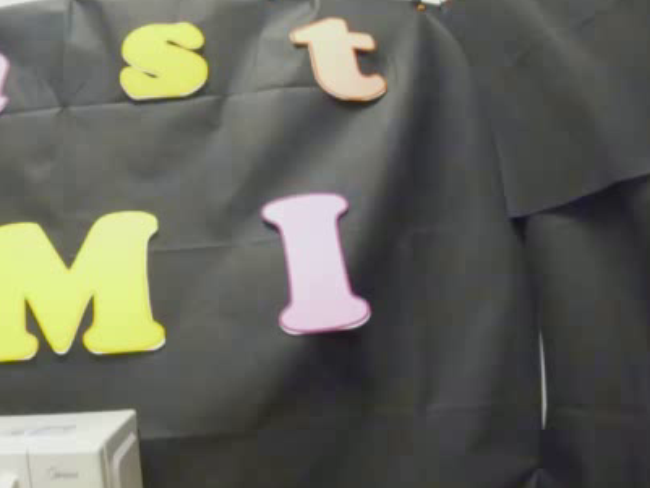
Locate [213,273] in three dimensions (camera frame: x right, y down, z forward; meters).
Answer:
(-0.206, 0.060, 0.950)

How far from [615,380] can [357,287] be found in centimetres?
53.4

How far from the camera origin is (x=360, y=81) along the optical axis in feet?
3.80

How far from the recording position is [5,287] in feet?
2.79

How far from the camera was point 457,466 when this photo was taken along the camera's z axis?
0.93 meters

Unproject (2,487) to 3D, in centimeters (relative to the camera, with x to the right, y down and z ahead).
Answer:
(-33.4, 28.0, 41.0)

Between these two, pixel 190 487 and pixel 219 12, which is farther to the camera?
pixel 219 12

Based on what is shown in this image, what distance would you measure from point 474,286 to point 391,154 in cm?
34.0

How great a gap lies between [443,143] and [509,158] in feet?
0.51

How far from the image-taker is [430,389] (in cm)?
97.2

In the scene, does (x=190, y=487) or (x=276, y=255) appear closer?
(x=190, y=487)

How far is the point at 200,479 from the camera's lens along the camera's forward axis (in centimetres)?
81.8

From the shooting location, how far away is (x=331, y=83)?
114.0 cm

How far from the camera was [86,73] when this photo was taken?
104.1 cm

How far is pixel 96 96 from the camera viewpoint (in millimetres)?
1029

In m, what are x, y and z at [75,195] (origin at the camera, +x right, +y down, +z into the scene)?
(-0.478, -0.129, 0.947)

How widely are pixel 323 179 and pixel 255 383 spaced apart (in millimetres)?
477

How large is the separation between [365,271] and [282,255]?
0.16 meters

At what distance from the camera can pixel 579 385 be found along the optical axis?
0.91 metres

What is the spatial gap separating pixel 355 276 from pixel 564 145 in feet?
1.78

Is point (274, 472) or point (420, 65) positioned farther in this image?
point (420, 65)
